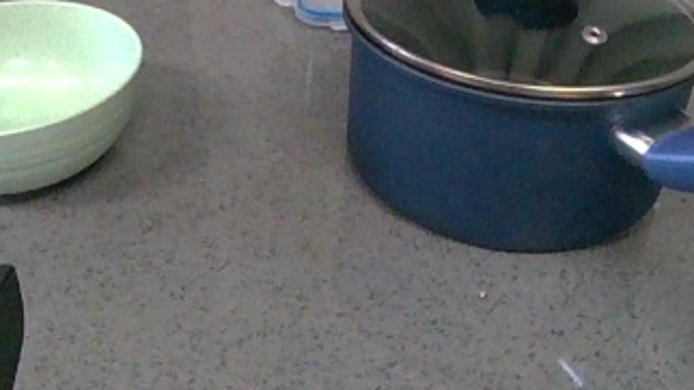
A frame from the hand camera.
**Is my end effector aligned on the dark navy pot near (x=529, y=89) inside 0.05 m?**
nope

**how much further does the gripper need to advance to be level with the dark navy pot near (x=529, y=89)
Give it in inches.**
8.6 in

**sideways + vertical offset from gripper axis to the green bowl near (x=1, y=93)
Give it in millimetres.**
left by 168 mm, down by 166 mm

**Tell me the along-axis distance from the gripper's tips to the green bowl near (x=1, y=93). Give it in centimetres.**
33.4 cm

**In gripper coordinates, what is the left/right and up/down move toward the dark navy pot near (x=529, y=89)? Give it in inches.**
right by 3.4 in, down by 3.8 in

